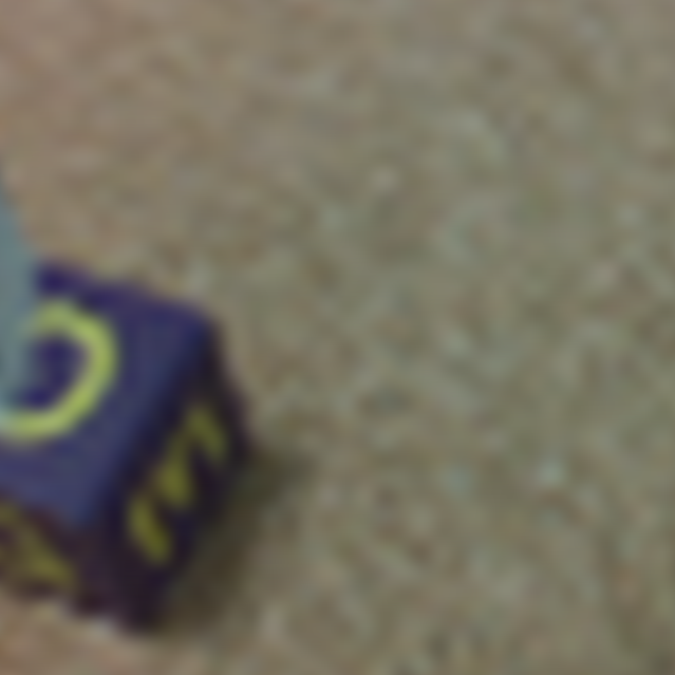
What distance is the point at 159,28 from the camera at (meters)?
Around 0.354 meters.

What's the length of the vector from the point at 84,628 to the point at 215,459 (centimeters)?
Best guess: 3.1 centimeters.

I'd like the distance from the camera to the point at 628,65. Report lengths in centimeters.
33.4 centimeters or so.

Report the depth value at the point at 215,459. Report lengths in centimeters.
It's about 29.5 centimeters away.

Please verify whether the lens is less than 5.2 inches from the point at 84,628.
nope

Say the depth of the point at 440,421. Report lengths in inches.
11.8 inches, roughly.

